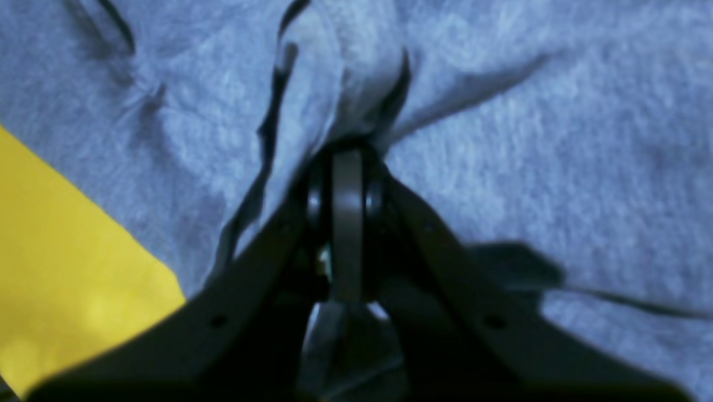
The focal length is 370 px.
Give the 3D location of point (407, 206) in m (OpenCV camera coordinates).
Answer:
(0.013, 0.001, 0.093)

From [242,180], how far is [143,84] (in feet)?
0.184

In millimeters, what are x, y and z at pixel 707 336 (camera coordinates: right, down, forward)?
(100, 38, 106)

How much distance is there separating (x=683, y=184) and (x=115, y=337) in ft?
0.670

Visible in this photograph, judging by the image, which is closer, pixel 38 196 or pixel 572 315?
pixel 572 315

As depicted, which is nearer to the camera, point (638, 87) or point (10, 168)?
point (638, 87)

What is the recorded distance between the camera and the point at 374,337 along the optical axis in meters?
0.113

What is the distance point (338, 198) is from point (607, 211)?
82 millimetres

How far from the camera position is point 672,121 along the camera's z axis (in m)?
0.107

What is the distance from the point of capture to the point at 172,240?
0.395 ft

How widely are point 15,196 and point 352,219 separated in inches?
6.16

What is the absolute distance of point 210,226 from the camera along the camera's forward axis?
4.73 inches

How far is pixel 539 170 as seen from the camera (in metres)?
0.115

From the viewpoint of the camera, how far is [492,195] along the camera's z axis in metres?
0.116

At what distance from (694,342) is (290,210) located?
0.390 ft

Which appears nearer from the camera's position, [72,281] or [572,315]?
[572,315]

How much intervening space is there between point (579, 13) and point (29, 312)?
0.776ft

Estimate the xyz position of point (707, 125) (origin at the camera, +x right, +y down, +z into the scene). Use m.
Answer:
(0.101, -0.022, 0.105)

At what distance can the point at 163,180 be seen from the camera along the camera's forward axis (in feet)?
0.402

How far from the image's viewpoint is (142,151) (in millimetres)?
124

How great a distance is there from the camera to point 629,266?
0.108 m
